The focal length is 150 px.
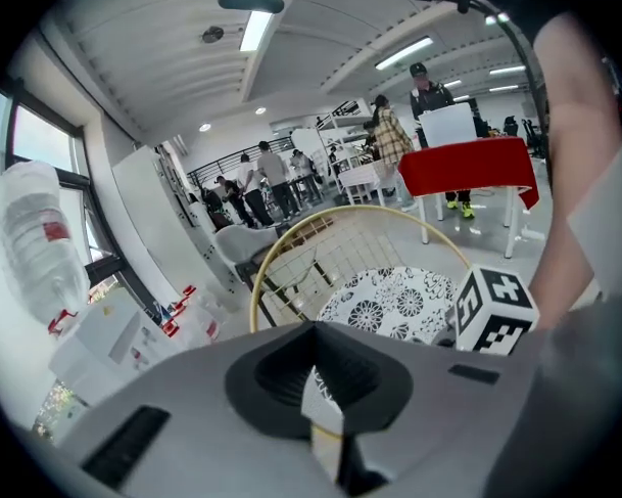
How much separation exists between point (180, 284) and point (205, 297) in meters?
0.29

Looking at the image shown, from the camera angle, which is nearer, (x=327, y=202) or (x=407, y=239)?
(x=407, y=239)

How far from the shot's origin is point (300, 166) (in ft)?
12.60

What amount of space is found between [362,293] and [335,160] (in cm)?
340.2

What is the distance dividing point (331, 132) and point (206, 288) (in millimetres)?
3598

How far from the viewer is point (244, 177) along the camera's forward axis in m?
2.45

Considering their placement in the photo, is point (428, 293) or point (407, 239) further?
point (407, 239)

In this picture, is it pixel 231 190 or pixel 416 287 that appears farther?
pixel 231 190

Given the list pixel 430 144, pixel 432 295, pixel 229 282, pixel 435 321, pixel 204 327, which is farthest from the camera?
pixel 229 282

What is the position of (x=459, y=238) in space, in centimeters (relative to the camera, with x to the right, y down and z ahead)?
(126.2, -8.3, 101.0)

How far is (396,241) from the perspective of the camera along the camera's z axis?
141.6 centimetres

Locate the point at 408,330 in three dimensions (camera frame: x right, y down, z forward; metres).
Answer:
(0.230, 0.197, 0.308)

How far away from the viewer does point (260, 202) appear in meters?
2.71

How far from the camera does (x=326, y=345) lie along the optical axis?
0.09 metres

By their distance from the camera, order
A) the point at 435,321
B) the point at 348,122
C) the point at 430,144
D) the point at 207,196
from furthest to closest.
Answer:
1. the point at 348,122
2. the point at 207,196
3. the point at 430,144
4. the point at 435,321

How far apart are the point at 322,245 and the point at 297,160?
9.829ft

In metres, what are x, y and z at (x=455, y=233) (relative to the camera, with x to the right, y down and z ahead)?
(1.304, -0.135, 1.089)

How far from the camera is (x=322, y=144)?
9.700 ft

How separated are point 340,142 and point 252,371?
11.693 feet

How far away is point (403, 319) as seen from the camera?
33.4 centimetres

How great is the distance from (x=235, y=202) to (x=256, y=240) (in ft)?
7.88

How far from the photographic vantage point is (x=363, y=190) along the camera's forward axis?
3.03 metres

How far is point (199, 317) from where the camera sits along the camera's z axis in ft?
3.18
